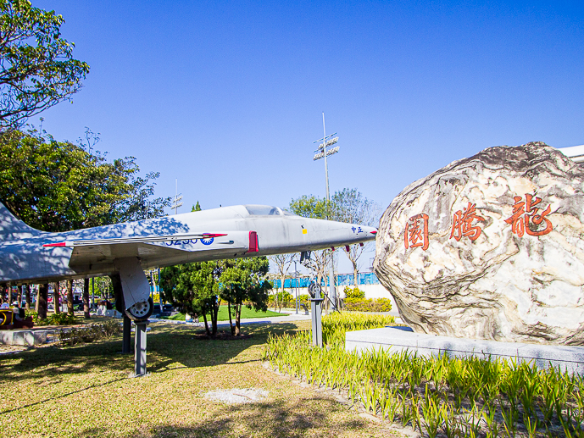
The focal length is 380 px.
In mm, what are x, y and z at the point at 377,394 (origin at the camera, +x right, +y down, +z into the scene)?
(1190, 2508, 5499)

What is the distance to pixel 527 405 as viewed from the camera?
483 centimetres

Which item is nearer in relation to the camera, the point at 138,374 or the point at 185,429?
the point at 185,429

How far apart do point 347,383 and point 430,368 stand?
136 centimetres

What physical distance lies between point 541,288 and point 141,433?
7.10 m

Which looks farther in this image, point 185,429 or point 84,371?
point 84,371

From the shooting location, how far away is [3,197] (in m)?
15.0

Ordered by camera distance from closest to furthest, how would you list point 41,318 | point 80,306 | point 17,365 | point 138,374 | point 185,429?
point 185,429
point 138,374
point 17,365
point 41,318
point 80,306

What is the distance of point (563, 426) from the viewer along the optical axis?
4189mm

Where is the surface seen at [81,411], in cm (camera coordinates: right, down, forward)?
(-323, 296, 542)

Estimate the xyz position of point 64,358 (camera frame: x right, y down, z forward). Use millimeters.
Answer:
(-6327, 3896, 9853)

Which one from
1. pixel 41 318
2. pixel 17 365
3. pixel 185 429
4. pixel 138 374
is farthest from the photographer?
pixel 41 318

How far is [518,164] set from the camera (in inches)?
327

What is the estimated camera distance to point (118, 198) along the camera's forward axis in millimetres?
20763

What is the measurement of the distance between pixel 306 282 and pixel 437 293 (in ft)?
159

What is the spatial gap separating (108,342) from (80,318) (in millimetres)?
13551

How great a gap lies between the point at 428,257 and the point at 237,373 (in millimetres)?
4744

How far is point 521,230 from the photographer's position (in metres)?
7.79

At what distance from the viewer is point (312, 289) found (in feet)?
33.6

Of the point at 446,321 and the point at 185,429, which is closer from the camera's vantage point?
the point at 185,429

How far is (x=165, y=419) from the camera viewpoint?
5.12m

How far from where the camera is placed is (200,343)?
12862 millimetres

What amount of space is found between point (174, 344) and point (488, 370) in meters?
9.91
